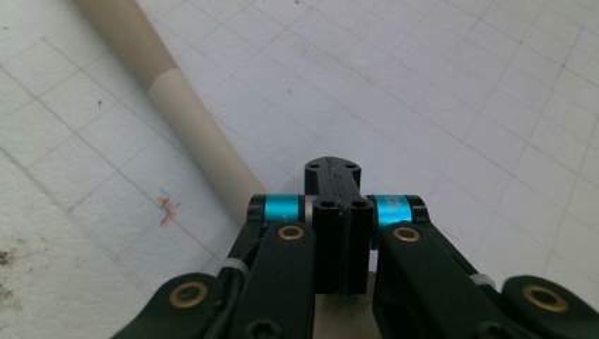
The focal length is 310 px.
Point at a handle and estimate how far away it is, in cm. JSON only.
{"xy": [191, 120], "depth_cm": 11.6}
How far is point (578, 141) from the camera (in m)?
0.137
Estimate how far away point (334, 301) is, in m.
0.082
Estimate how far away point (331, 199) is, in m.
0.074
